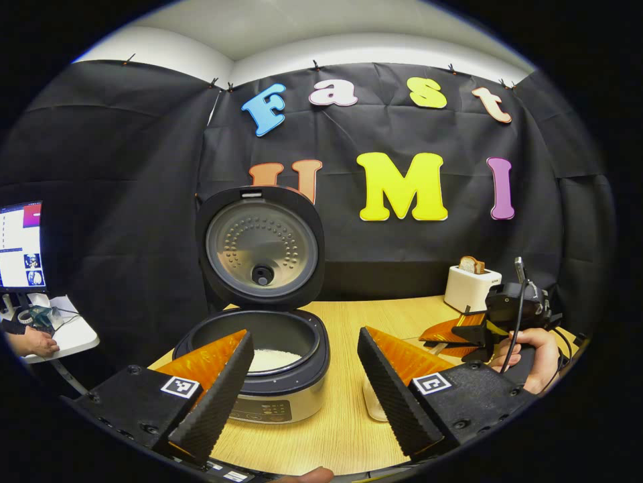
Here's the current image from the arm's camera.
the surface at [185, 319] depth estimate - 30in
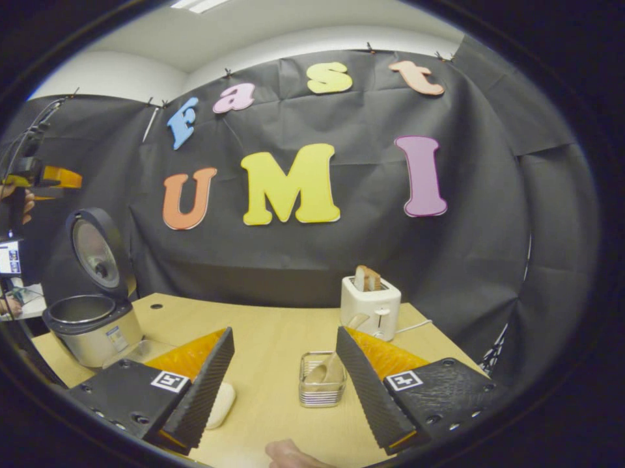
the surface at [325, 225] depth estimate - 28in
